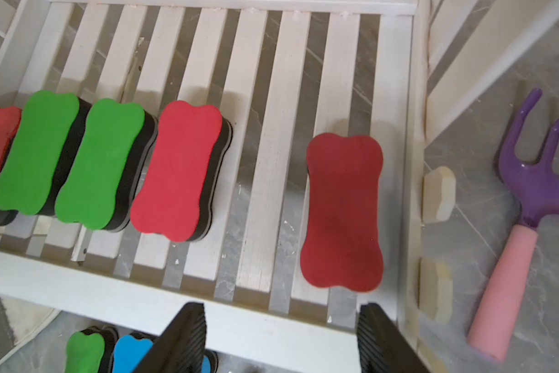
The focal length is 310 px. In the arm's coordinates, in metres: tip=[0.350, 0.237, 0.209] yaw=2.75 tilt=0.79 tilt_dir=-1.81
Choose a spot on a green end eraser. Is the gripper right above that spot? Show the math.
Green end eraser: pixel (94, 202)
Where the gripper would land: (298, 293)
Offset right in the image ≈ -0.111 m
Offset up in the image ≈ 0.043 m
Image right, in the arm's axes = (cos(yaw), sin(yaw)) = (cos(2.75), sin(2.75)) = (-0.924, 0.382)
Image up, in the arm's axes = (-sin(yaw), cos(yaw)) = (-0.382, -0.924)
Move = offset right * image right + offset up * image up = -0.111 * (-0.924, 0.382) + 0.043 * (-0.382, -0.924) = (0.086, -0.082) m
Target = tip + move = (0.350, 0.237) + (0.086, -0.082) = (0.436, 0.155) m
Distance to move = sqrt(0.086^2 + (-0.082)^2) = 0.119 m
Lined up (within 0.02 m)? 0.119 >= 0.02, so no
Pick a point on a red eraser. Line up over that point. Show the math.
Red eraser: pixel (341, 255)
Where the gripper would land: (298, 293)
Offset right in the image ≈ 0.023 m
Offset up in the image ≈ 0.018 m
Image right, in the arm's axes = (cos(yaw), sin(yaw)) = (cos(2.75), sin(2.75)) = (-0.924, 0.382)
Image up, in the arm's axes = (-sin(yaw), cos(yaw)) = (-0.382, -0.924)
Move = offset right * image right + offset up * image up = 0.023 * (-0.924, 0.382) + 0.018 * (-0.382, -0.924) = (-0.028, -0.008) m
Target = tip + move = (0.350, 0.237) + (-0.028, -0.008) = (0.322, 0.229) m
Distance to move = sqrt((-0.028)^2 + (-0.008)^2) = 0.029 m
Lined up to begin with (within 0.02 m)? 0.029 >= 0.02, so no
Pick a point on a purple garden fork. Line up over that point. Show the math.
Purple garden fork: pixel (545, 194)
Where the gripper would land: (298, 293)
Offset right in the image ≈ 0.205 m
Offset up in the image ≈ 0.065 m
Image right, in the arm's axes = (cos(yaw), sin(yaw)) = (cos(2.75), sin(2.75)) = (-0.924, 0.382)
Image up, in the arm's axes = (-sin(yaw), cos(yaw)) = (-0.382, -0.924)
Move = offset right * image right + offset up * image up = 0.205 * (-0.924, 0.382) + 0.065 * (-0.382, -0.924) = (-0.214, 0.018) m
Target = tip + move = (0.350, 0.237) + (-0.214, 0.018) = (0.136, 0.255) m
Distance to move = sqrt((-0.214)^2 + 0.018^2) = 0.215 m
Lined up to begin with (within 0.02 m)? 0.215 >= 0.02, so no
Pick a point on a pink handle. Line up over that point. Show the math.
Pink handle: pixel (490, 333)
Where the gripper would land: (298, 293)
Offset right in the image ≈ 0.137 m
Offset up in the image ≈ -0.035 m
Image right, in the arm's axes = (cos(yaw), sin(yaw)) = (cos(2.75), sin(2.75)) = (-0.924, 0.382)
Image up, in the arm's axes = (-sin(yaw), cos(yaw)) = (-0.382, -0.924)
Move = offset right * image right + offset up * image up = 0.137 * (-0.924, 0.382) + (-0.035) * (-0.382, -0.924) = (-0.113, 0.085) m
Target = tip + move = (0.350, 0.237) + (-0.113, 0.085) = (0.237, 0.322) m
Distance to move = sqrt((-0.113)^2 + 0.085^2) = 0.141 m
Lined up to begin with (within 0.02 m)? 0.141 >= 0.02, so no
